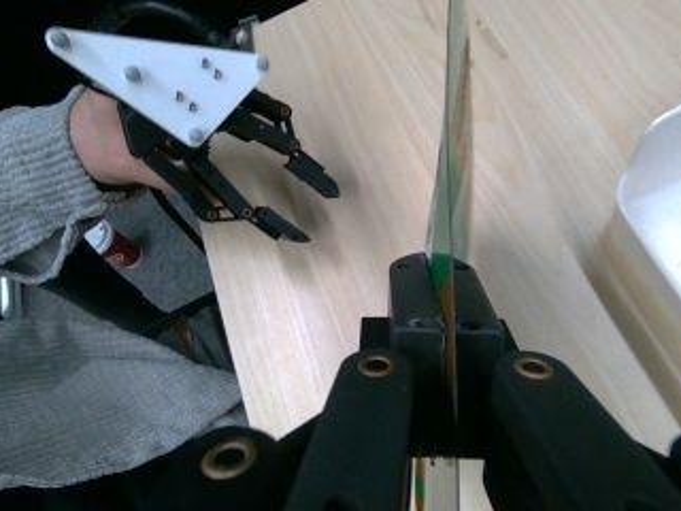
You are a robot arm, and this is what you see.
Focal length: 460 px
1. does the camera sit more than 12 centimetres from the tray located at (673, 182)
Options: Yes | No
Yes
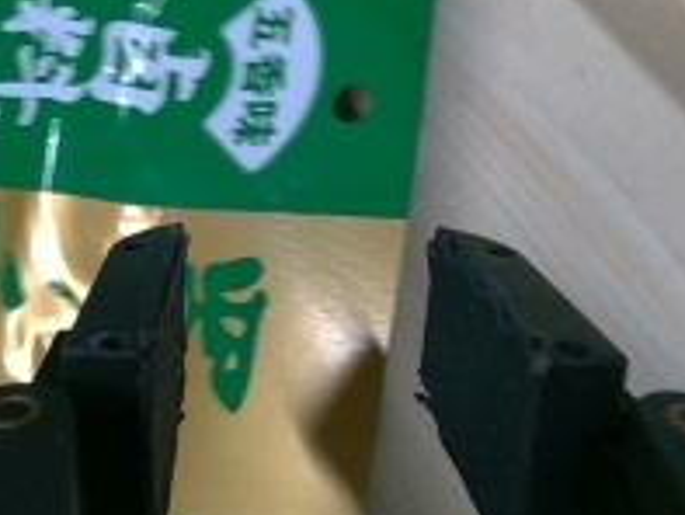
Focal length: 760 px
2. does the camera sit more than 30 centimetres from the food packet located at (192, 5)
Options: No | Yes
No
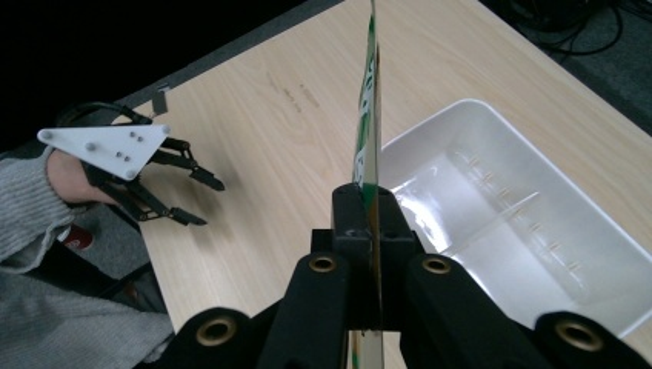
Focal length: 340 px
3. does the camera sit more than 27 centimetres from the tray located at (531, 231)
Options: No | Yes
Yes
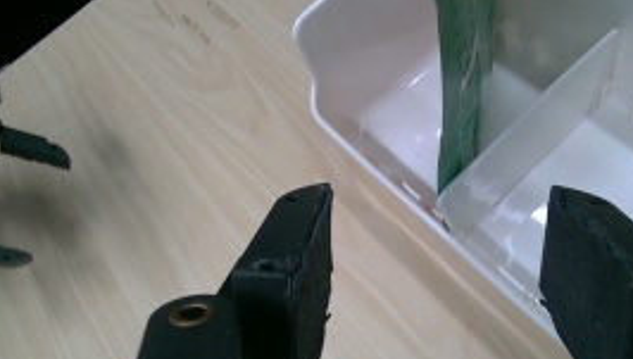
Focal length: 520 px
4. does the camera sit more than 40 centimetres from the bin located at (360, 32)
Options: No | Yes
No
